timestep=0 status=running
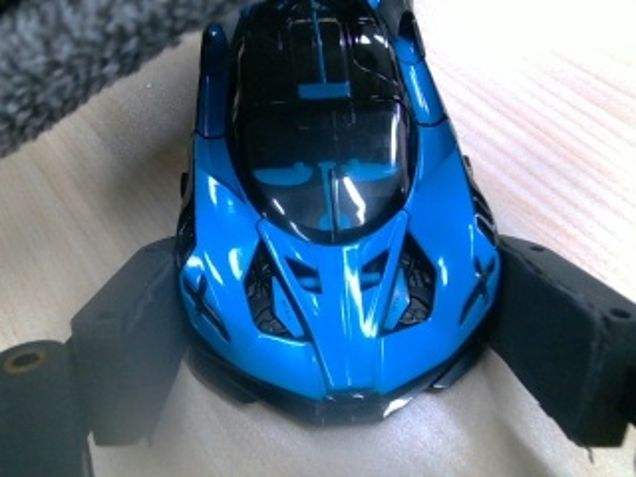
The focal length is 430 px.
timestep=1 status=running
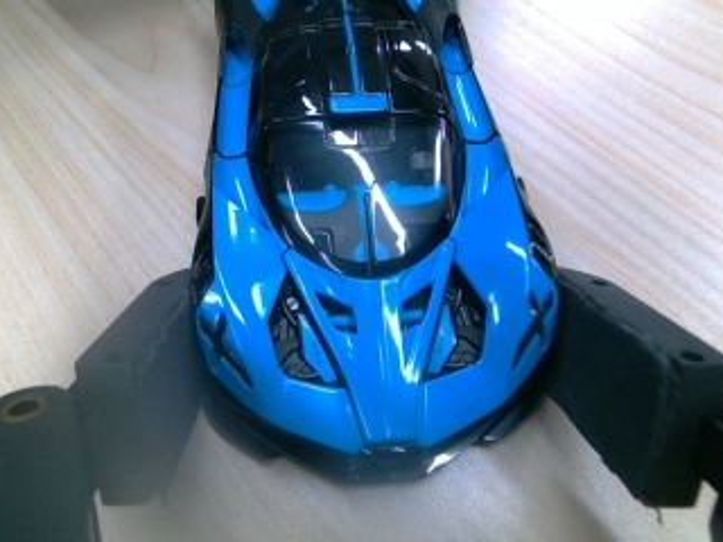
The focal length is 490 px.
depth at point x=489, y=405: 8.6 centimetres
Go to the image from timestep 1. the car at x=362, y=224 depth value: 8.1 centimetres
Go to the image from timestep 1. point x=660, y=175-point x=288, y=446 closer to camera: point x=288, y=446
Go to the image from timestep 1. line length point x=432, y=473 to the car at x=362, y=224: 5.1 centimetres
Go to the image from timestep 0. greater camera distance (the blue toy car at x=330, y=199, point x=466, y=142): point x=466, y=142
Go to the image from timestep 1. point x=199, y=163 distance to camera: 13.2 centimetres
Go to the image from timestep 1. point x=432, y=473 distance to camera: 9.6 centimetres
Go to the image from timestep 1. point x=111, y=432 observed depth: 6.3 centimetres
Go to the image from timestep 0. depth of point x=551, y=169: 13.1 centimetres
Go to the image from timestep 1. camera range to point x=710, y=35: 16.9 centimetres
